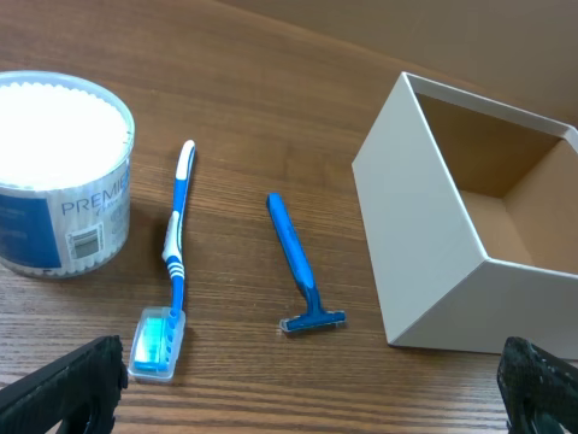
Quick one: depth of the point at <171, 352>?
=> 21.0 centimeters
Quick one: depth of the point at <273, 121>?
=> 39.1 centimeters
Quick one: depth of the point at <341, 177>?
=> 36.3 centimeters
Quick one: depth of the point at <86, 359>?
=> 8.4 centimeters
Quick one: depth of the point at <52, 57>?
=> 35.7 centimeters
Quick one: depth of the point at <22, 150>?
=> 18.4 centimeters
